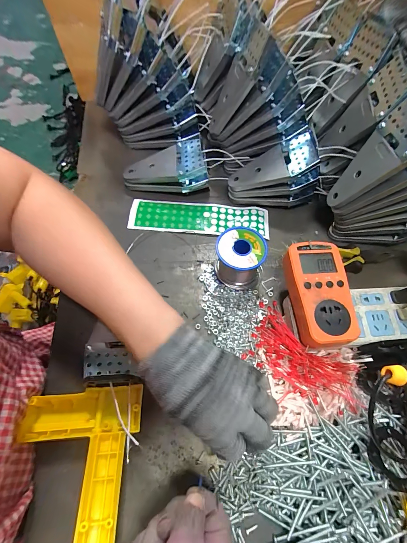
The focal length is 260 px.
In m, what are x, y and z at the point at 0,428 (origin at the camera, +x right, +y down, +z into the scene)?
(-0.162, 0.130, 0.214)

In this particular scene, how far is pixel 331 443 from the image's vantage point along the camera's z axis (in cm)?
24.4

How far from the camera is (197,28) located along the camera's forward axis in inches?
17.92

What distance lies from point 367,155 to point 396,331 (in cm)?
23.2

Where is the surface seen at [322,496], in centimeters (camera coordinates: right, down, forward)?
(12.4, 23.5, 22.6)

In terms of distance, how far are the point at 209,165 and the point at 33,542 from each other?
0.53 m

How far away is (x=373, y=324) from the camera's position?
305 millimetres

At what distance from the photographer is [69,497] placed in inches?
9.87

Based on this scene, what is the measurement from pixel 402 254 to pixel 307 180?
0.20 metres

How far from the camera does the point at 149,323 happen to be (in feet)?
0.80

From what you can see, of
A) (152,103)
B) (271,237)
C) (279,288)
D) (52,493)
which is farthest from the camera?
(152,103)

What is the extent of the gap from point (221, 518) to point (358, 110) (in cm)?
50.2

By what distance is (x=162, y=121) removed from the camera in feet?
1.60

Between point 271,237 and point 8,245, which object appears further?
point 271,237

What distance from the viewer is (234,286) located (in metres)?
0.36

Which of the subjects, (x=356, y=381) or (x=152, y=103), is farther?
(x=152, y=103)

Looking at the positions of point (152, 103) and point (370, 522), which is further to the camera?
point (152, 103)

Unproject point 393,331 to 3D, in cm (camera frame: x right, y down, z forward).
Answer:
(24.9, 7.9, 30.1)

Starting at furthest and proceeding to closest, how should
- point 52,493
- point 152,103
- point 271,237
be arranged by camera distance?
point 152,103 > point 271,237 > point 52,493

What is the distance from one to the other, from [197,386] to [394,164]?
32.9cm

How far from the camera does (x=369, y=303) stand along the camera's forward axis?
1.052 ft

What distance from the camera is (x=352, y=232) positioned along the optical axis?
399 mm

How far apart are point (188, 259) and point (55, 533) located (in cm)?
33.8
